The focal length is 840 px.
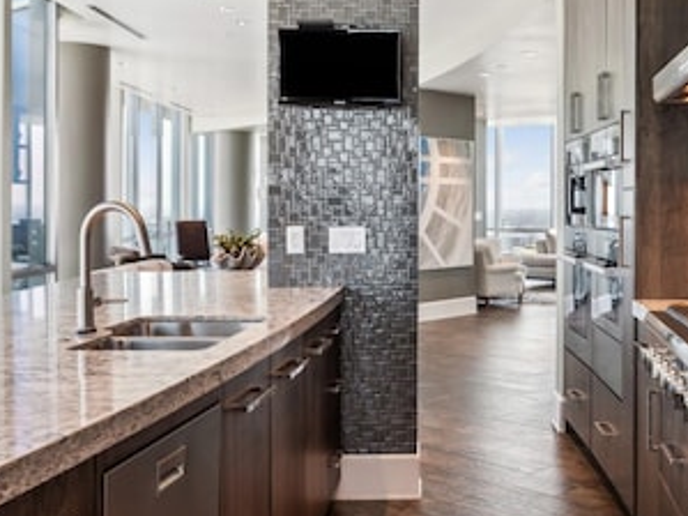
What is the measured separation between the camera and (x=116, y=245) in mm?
10340

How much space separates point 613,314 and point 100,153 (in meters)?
7.10

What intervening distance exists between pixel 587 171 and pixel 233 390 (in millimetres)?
2401

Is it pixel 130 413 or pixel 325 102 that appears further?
pixel 325 102

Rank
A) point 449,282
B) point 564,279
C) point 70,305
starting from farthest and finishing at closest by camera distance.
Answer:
1. point 449,282
2. point 564,279
3. point 70,305

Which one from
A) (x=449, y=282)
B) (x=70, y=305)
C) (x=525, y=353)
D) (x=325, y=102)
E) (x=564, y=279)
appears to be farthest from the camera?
(x=449, y=282)

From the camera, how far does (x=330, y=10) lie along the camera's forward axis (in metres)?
3.61

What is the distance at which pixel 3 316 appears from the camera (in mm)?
2684

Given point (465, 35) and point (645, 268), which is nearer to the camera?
point (645, 268)

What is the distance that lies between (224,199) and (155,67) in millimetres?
7008

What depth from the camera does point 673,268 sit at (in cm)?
302

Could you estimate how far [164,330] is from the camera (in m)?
2.68

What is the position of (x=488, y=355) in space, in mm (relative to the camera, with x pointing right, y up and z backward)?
(1250, -834, -7130)

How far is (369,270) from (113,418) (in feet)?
7.49

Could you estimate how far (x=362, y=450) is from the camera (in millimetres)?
3744

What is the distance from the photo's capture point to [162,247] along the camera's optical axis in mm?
13850

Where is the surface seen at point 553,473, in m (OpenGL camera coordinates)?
(1.00, -1.02, -3.96)

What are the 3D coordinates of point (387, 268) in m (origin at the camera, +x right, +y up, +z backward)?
(0.20, -0.04, -3.67)

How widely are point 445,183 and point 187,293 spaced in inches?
269

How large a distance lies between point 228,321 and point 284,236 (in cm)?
107

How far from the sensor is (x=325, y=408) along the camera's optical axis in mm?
3310

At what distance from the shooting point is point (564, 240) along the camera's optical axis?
14.9 ft
